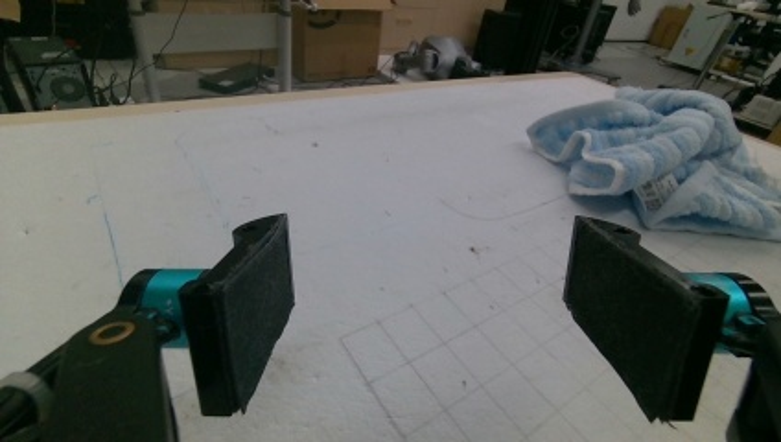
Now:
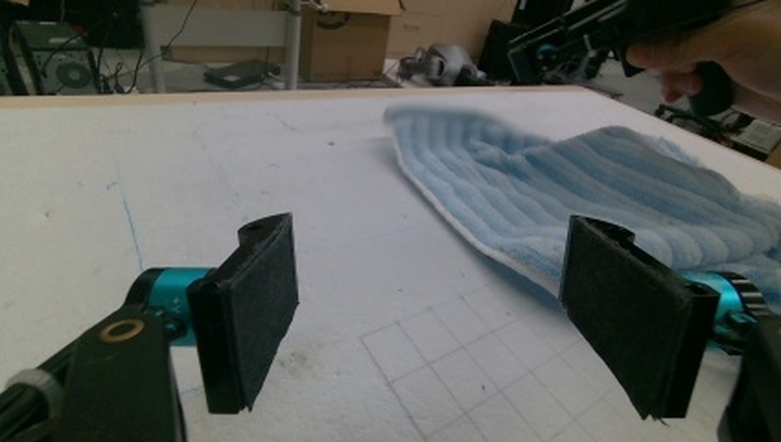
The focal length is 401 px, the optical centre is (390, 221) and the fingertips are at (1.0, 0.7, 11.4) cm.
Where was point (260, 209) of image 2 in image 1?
[241, 214]
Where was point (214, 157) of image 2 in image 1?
[196, 165]
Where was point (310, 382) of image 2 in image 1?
[288, 386]
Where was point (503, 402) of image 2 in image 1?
[484, 397]
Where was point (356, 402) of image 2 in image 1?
[335, 404]
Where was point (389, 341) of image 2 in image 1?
[369, 341]
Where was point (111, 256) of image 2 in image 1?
[90, 271]
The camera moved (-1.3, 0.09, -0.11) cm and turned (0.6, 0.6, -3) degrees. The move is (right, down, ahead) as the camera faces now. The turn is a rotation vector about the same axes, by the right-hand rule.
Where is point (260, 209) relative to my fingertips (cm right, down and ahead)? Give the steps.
In image 1: (241, 214)
Lens distortion: small
Without the rotation = (241, 214) rotated by (-0.6, -0.6, 3) degrees = (237, 210)
Shift in x = 237 - 260 = -23 px
Pixels from centre = 237 - 390 = -153 px
Depth = (focal length * move right - pixels from centre * move ahead) / shift = (401 * (-1.3) - (-153) * (-0.11)) / (-23) = (-521.3 - 16.83) / (-23) = -538.13 / (-23) = 23.4 cm
Right of the camera = (x - centre x) * depth / focal length = (260 - 390) * 23.4 / 401 = -7.6 cm
Down from the camera = (y - centre y) * depth / focal length = (209 - 221) * 23.4 / 401 = -0.7 cm
Offset = (right, down, depth) - fingertips = (-7.6, -0.7, 23.4) - (1.0, 0.7, 11.4) = (-8.6, -1.4, 12.0) cm
If I closed now, would that point be between the fingertips? no
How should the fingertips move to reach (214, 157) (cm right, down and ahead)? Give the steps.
In image 1: (196, 165)
Lens distortion: small
Without the rotation = (196, 165) rotated by (-0.6, -0.6, 3) degrees = (194, 159)
Shift in x = 194 - 214 = -20 px
Pixels from centre = 194 - 390 = -196 px
Depth = (focal length * move right - pixels from centre * move ahead) / shift = (401 * (-1.3) - (-196) * (-0.11)) / (-20) = (-521.3 - 21.56) / (-20) = -542.86 / (-20) = 27.1 cm
Right of the camera = (x - centre x) * depth / focal length = (214 - 390) * 27.1 / 401 = -11.9 cm
Down from the camera = (y - centre y) * depth / focal length = (157 - 221) * 27.1 / 401 = -4.3 cm
Offset = (right, down, depth) - fingertips = (-11.9, -4.3, 27.1) - (1.0, 0.7, 11.4) = (-12.9, -5.0, 15.7) cm
If I closed now, would that point be between the fingertips? no
